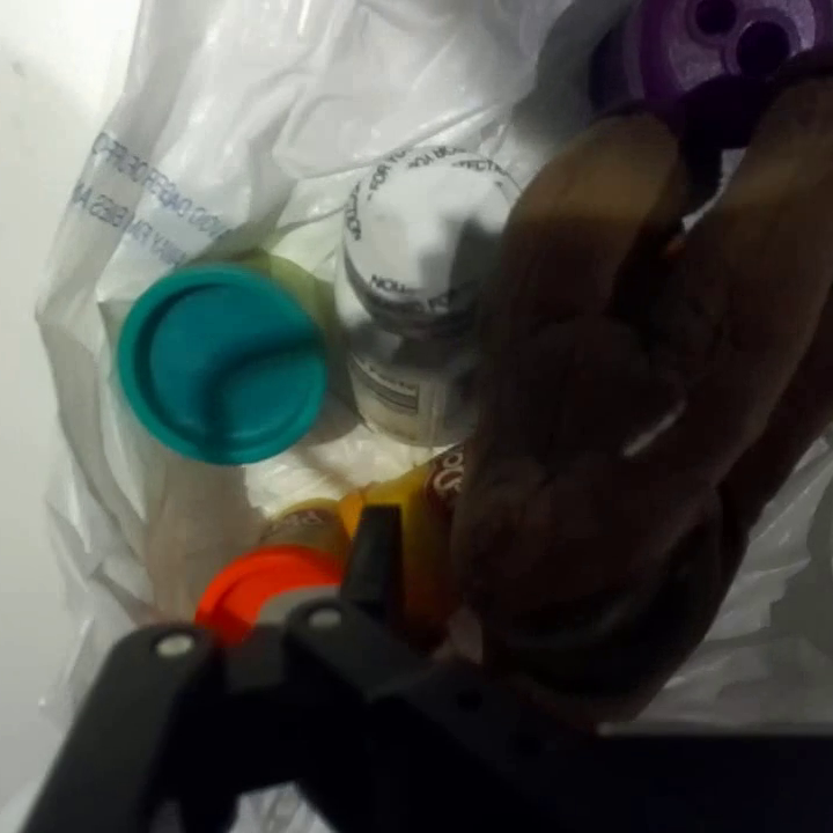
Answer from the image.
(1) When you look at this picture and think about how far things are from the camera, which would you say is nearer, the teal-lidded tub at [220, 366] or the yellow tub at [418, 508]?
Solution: teal-lidded tub
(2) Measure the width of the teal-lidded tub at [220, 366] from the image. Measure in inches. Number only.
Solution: 2.0
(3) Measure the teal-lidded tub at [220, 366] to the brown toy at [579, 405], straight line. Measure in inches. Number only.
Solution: 4.0
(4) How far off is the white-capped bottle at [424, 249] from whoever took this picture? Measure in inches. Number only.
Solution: 8.0
